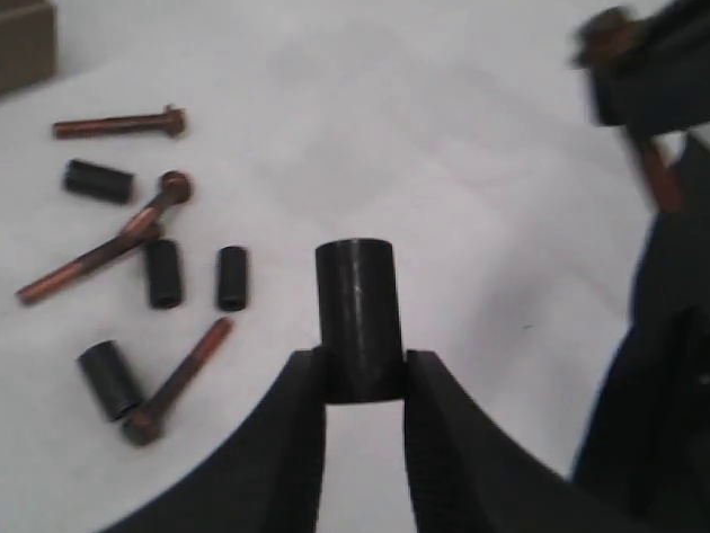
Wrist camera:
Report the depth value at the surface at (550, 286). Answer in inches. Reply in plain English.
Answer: The surface at (550, 286) has a depth from the camera of 17.2 in.
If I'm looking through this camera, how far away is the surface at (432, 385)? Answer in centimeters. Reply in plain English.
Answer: Seen from the camera, the surface at (432, 385) lies at a depth of 9.8 cm.
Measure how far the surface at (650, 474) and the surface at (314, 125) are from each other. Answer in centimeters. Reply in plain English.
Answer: Straight-line distance, the surface at (650, 474) to the surface at (314, 125): 34.2 cm.
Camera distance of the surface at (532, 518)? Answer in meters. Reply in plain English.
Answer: The surface at (532, 518) lies at roughly 0.062 m from the camera.
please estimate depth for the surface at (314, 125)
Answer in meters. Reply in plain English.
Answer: The z-distance from the camera to the surface at (314, 125) is 0.420 m.
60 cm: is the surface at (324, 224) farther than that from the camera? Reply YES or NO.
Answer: NO
